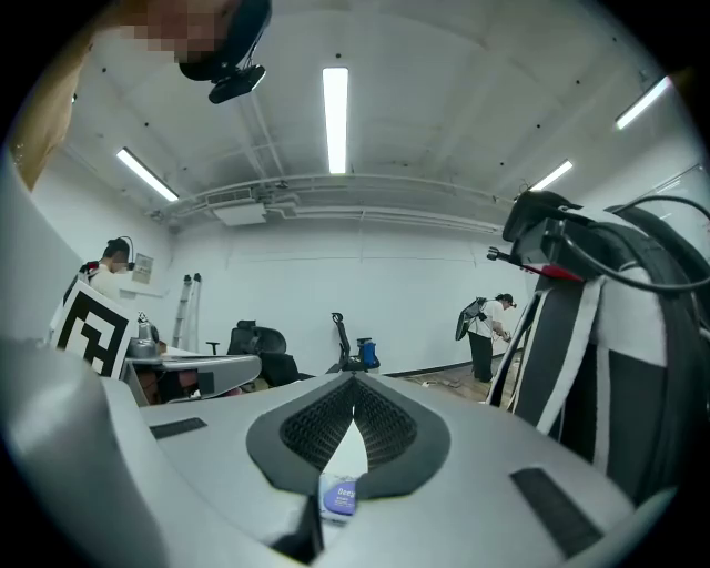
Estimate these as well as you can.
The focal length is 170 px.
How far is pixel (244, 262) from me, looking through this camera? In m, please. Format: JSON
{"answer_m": 2.80}
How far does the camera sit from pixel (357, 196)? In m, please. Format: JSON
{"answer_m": 2.91}
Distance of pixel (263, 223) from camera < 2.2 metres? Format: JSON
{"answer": false}
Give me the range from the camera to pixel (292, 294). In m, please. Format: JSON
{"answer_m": 2.80}
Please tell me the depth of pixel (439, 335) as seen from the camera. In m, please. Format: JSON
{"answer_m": 2.92}
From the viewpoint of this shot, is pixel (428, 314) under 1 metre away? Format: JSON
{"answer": false}
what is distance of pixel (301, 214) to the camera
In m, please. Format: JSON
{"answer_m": 2.59}
